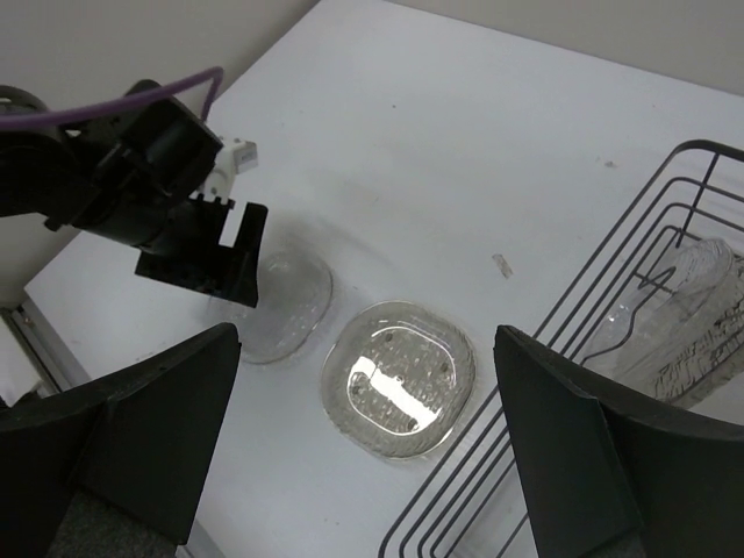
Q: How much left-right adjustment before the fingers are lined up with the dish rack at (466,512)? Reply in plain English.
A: 7.7 cm to the right, approximately.
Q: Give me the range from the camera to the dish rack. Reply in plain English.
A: Looks like 38.1 cm.
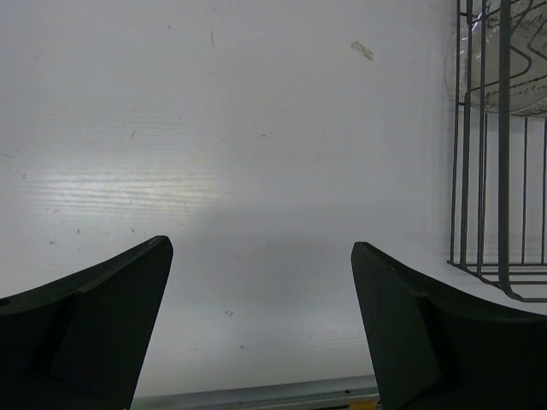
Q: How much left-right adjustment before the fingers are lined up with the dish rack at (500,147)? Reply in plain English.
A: 21.5 cm to the right, approximately.
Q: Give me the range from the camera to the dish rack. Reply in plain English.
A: Looks like 30.9 cm.
